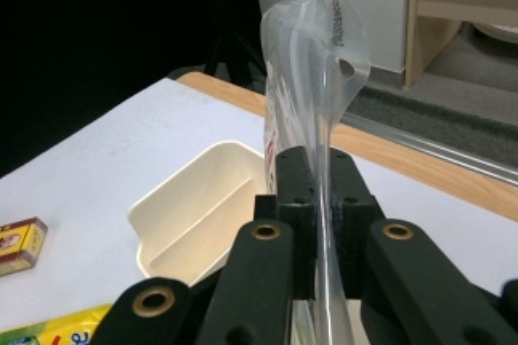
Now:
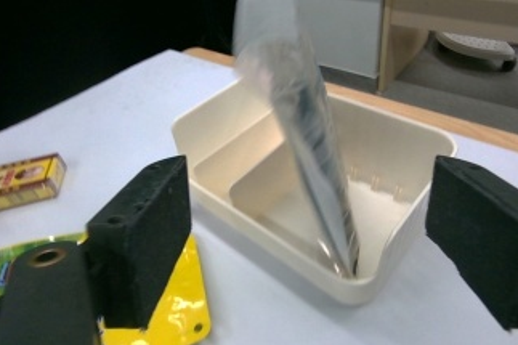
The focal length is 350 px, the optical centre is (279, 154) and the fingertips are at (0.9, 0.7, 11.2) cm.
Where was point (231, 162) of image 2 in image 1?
[196, 250]
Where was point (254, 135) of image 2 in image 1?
[227, 211]
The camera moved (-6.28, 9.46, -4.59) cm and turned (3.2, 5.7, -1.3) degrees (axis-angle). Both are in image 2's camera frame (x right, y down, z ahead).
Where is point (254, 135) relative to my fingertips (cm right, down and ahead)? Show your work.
Same point in image 1: (227, 211)
Lens distortion: small
With the camera's turn undone = (227, 211) rotated by (-3.2, -5.7, 1.3) degrees = (188, 231)
Disparity in y = 231 - 135 = 96 px
Pixels from centre = 231 - 154 = 77 px
Depth = (focal length * move down - pixels from centre * move ahead) / disparity = (350 * 9.46 - 77 * (-4.59)) / 96 = (3311 - (-353.43)) / 96 = 3664.43 / 96 = 38.2 cm
Right of the camera = (x - centre x) * depth / focal length = (254 - 279) * 38.2 / 350 = -2.7 cm
Down from the camera = (y - centre y) * depth / focal length = (135 - 154) * 38.2 / 350 = -2.1 cm
Offset = (right, down, depth) - fingertips = (-2.7, -2.1, 38.2) - (0.9, 0.7, 11.2) = (-3.6, -2.8, 27.0) cm
Would the fingertips close on that exact spot? no
